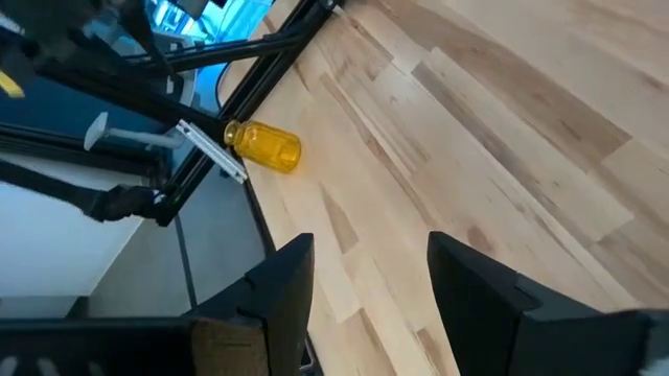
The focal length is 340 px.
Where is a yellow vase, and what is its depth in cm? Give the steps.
Location: (263, 144)
Opposite edges: (224, 130), (299, 157)
Size in pixels = sqrt((299 - 224)^2 + (157 - 130)^2) = 80 px
True size ≈ 11.6 cm
Distance = focal length * true size / size in pixels = 340 * 11.6 / 80 = 49.3 cm
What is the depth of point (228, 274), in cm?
198.3
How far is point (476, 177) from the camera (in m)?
0.35
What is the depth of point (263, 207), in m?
0.57
